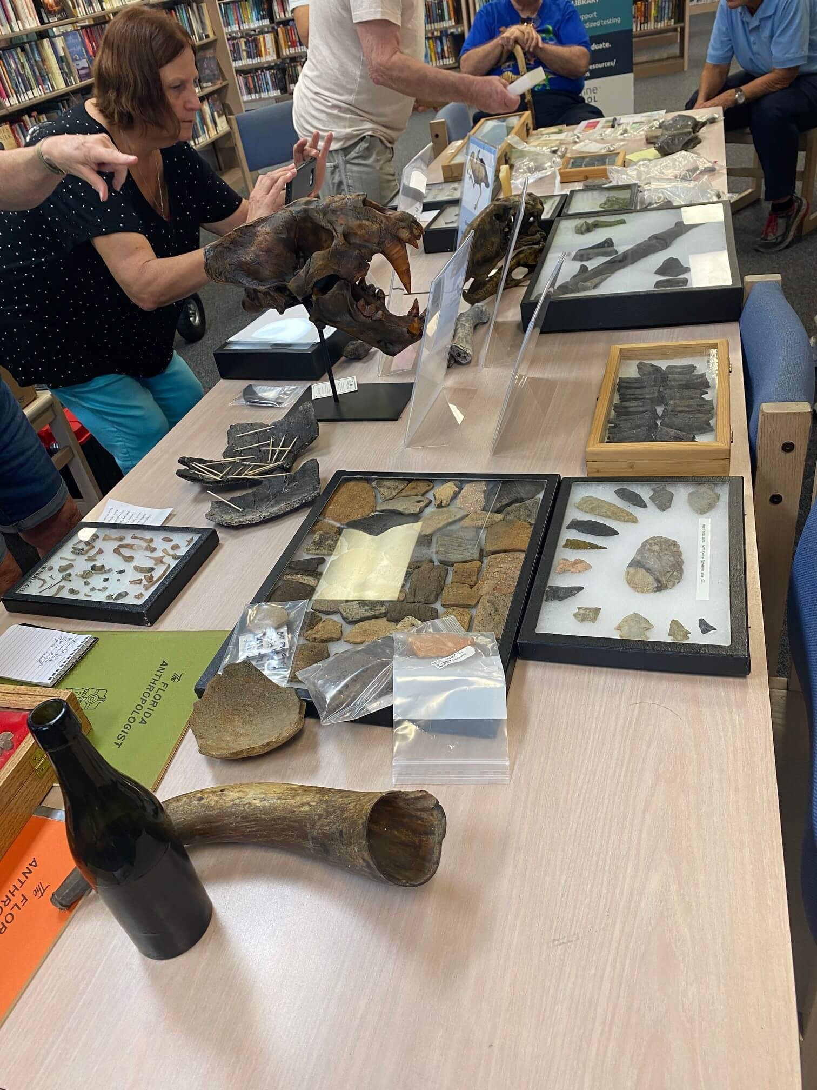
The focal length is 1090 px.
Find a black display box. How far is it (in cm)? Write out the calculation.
Pixel: (519, 587)
Edge pixels: (198, 679), (548, 522)
Size in pixels = √((548 − 198)² + (679 − 522)²) = 384 px
Physical size ≈ 39.2 cm
Depth = focal length × physical size / size in pixels = 1090 × 39.2 / 384 = 111.3 cm
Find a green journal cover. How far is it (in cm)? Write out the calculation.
Pixel: (141, 695)
Edge pixels: (112, 764), (167, 633)
Size in pixels = √((167 − 112)² + (764 − 633)²) = 142 px
Physical size ≈ 14.5 cm
Depth = focal length × physical size / size in pixels = 1090 × 14.5 / 142 = 111.3 cm
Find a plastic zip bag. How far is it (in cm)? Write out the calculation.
Pixel: (361, 676)
Edge pixels: (315, 704), (454, 619)
Size in pixels = √((454 − 315)² + (704 − 619)²) = 163 px
Physical size ≈ 15.4 cm
Depth = focal length × physical size / size in pixels = 1090 × 15.4 / 163 = 103.0 cm
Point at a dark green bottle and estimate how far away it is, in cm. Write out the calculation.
Pixel: (122, 842)
Edge pixels: (41, 704), (187, 948)
Size in pixels = √((187 − 41)² + (948 − 704)²) = 284 px
Physical size ≈ 20.7 cm
Depth = focal length × physical size / size in pixels = 1090 × 20.7 / 284 = 79.4 cm
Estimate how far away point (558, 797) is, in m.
0.93
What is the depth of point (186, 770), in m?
1.02
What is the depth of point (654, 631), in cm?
101.2
